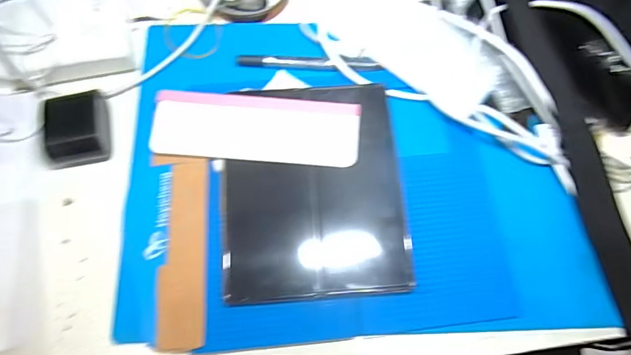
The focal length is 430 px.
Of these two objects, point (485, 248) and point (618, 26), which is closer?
point (485, 248)

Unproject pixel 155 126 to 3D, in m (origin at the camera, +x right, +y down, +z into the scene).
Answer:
(-0.119, -0.038, 0.321)

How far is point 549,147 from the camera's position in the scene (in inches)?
12.87

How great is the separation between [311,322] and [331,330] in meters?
0.01

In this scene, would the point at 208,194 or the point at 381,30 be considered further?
the point at 381,30

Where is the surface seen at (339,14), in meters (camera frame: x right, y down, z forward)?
(0.020, -0.140, 0.371)

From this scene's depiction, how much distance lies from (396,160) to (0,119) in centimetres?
29.6

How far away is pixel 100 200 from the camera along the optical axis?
31.8 cm

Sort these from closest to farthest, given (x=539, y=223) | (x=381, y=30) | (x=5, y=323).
(x=5, y=323) < (x=539, y=223) < (x=381, y=30)

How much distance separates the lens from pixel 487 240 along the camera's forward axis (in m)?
0.31

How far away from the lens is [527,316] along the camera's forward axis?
0.30 metres

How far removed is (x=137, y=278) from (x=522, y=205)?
280mm

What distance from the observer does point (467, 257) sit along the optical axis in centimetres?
30.4

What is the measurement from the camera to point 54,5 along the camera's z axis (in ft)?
1.06

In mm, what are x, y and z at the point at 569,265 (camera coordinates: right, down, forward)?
(181, 63, 308)

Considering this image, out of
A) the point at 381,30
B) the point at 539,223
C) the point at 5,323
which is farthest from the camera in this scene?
the point at 381,30

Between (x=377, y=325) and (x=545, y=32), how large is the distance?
0.27 m

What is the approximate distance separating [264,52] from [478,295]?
0.808 feet

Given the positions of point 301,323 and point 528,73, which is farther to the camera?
point 528,73

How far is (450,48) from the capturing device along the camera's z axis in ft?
1.13

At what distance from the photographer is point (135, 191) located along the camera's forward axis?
31.5cm

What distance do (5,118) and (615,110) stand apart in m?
0.48

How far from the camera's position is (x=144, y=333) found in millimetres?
282
